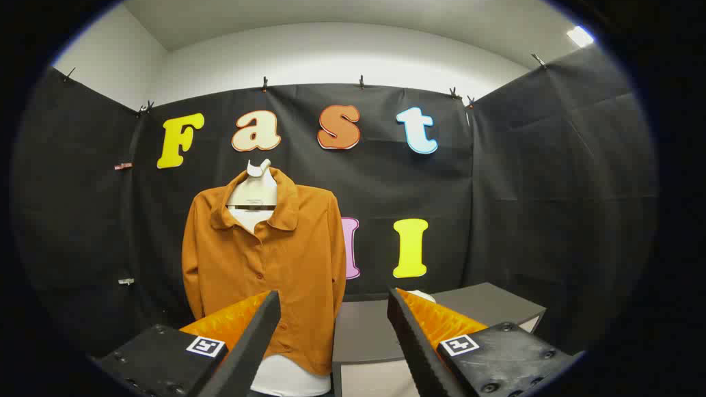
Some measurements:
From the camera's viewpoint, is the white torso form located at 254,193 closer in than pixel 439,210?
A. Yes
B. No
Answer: A. Yes
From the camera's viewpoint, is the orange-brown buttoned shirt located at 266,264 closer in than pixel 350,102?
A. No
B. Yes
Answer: B. Yes
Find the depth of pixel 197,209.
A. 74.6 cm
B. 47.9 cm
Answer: B. 47.9 cm
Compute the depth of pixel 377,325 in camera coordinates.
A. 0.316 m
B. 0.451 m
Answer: B. 0.451 m
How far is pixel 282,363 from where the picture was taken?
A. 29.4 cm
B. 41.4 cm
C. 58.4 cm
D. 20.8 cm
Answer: B. 41.4 cm
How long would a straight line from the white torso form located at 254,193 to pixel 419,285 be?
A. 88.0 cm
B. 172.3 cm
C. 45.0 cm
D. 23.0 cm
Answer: A. 88.0 cm
